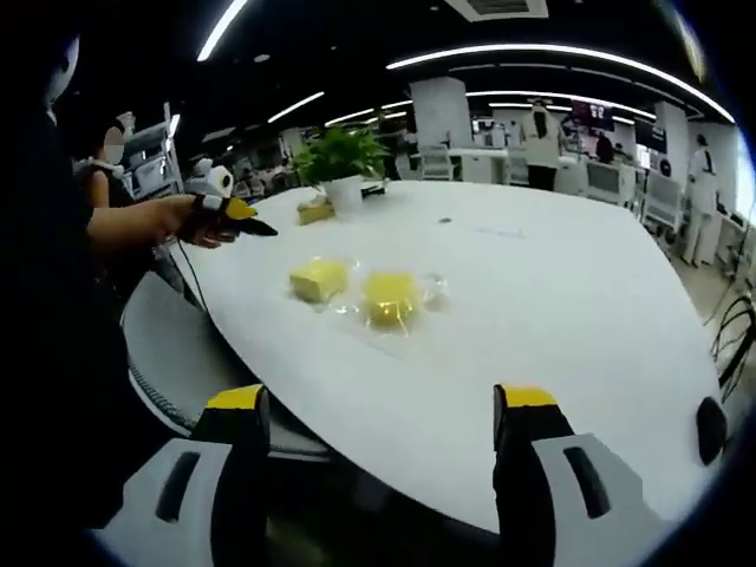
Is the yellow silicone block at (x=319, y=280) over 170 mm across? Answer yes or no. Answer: No.
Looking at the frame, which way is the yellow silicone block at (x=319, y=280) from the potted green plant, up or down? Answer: Down.
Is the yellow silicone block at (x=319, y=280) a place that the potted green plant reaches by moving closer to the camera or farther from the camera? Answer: Closer.
